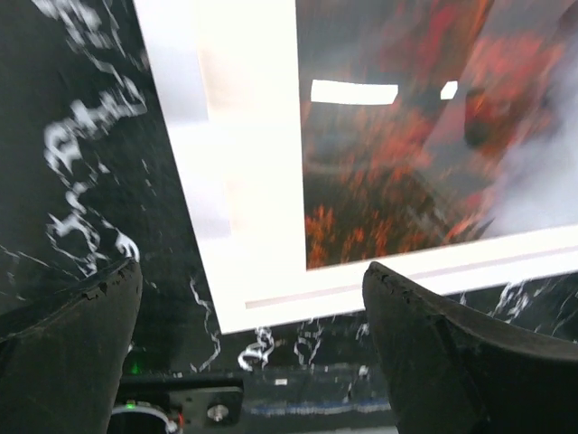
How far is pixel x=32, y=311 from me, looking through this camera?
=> 0.088m.
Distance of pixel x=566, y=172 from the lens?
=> 0.275m.
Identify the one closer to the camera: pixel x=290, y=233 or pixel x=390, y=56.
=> Pixel x=390, y=56.
